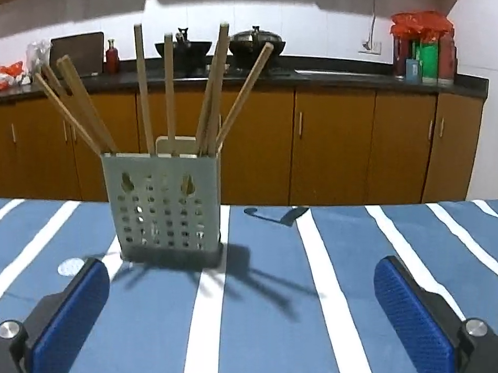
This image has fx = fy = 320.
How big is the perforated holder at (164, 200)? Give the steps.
True size ≈ 15.8 cm
Opposite edges: (160, 137), (161, 264)
Size in the image = √((161 − 160)² + (264 − 137)²) = 127 px
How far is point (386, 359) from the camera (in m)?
0.237
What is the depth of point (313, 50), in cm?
194.0
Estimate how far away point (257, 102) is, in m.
1.497
